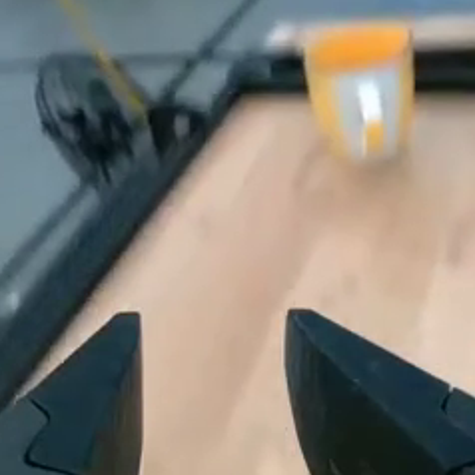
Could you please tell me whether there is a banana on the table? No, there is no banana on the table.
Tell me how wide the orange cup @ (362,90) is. I'd put it at 8.2 cm.
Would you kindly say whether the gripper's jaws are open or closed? The gripper's jaws are open.
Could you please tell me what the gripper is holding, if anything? Nothing at all.
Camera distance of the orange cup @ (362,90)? The camera is 50.8 cm from the orange cup @ (362,90).
